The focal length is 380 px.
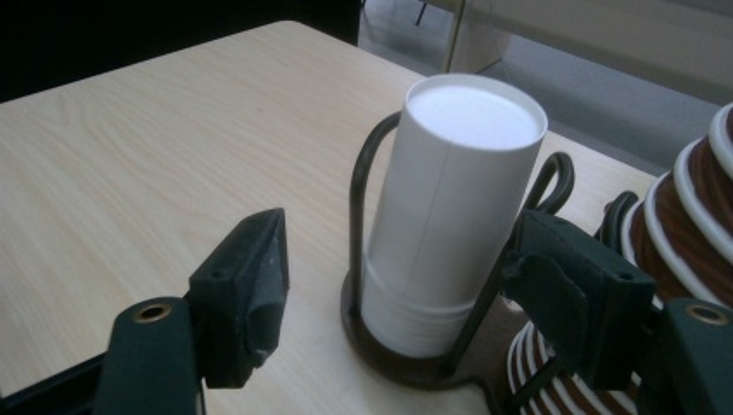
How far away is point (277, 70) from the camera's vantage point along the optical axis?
0.48m

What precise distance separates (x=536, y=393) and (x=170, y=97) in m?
0.44

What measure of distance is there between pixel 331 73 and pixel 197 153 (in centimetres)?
20.8

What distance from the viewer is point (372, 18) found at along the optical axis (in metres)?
2.49

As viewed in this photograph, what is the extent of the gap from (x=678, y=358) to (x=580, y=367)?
20 mm

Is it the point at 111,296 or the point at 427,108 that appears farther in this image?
the point at 111,296

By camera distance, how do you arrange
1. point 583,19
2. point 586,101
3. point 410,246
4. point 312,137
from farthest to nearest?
point 586,101
point 583,19
point 312,137
point 410,246

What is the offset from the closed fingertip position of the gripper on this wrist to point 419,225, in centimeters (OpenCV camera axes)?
(1.4, 0.1, 4.7)

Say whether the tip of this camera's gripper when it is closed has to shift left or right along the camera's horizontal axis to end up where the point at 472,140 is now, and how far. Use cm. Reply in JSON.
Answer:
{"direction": "right", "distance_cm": 3.1}

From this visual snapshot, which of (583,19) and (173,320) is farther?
(583,19)

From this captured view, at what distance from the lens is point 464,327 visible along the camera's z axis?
18.7 centimetres

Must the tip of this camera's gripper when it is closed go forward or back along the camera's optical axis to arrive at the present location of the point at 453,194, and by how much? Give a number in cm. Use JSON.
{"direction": "forward", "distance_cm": 3.1}

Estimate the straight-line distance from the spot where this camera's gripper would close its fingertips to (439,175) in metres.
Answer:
0.04

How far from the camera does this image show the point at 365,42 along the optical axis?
220.7cm

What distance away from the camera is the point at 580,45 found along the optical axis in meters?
1.33

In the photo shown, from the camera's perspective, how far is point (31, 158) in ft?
1.09

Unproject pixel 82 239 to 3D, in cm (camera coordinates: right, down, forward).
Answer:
(-21.0, 2.4, 27.7)

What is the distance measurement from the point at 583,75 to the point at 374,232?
7.496 ft

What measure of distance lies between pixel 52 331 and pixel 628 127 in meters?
2.04

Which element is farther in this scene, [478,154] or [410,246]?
[410,246]

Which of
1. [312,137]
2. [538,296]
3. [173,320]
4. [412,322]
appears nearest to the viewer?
[173,320]

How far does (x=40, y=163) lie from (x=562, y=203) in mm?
408

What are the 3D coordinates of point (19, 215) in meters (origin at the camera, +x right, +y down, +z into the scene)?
(-0.266, 0.006, 0.287)

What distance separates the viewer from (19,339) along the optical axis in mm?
223

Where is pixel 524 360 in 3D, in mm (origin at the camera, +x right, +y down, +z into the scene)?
(82, 79, 194)

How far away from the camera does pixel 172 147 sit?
356 millimetres

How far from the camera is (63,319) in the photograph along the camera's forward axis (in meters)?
0.23
